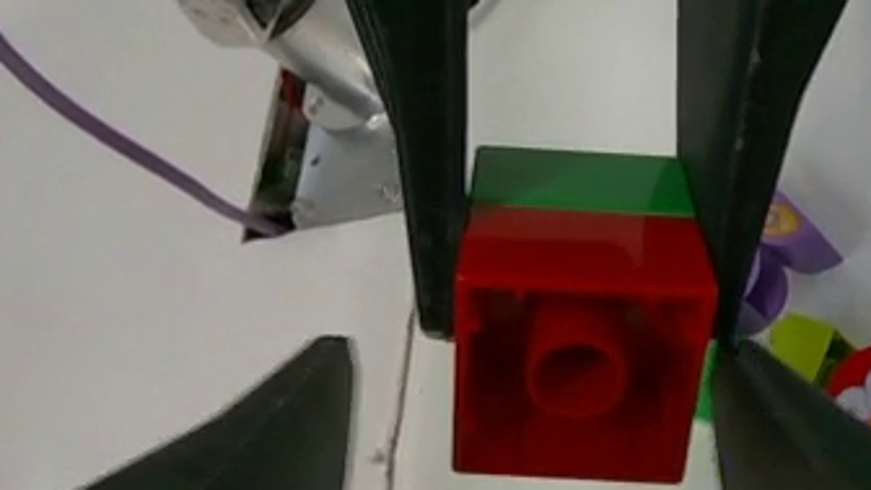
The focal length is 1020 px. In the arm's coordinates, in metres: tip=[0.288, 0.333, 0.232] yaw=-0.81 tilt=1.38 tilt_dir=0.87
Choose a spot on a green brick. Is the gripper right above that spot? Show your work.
Green brick: pixel (511, 177)
Where the gripper would land: (531, 365)
Gap right in the image ~ 0.004 m
Gap up in the image ~ 0.023 m
Image right, in the arm's axes = (cos(yaw), sin(yaw)) = (cos(-0.81), sin(-0.81)) = (0.689, -0.724)
Image up, in the arm's axes = (-sin(yaw), cos(yaw)) = (0.724, 0.689)
Move = gap right * image right + gap up * image up = 0.004 * (0.689, -0.724) + 0.023 * (0.724, 0.689) = (0.019, 0.013) m
Goal = tip + move = (0.288, 0.333) + (0.019, 0.013) = (0.307, 0.346) m
Length of the move = sqrt(0.019**2 + 0.013**2) = 0.023 m
Lined up (within 0.02 m)? 0.023 >= 0.02, so no
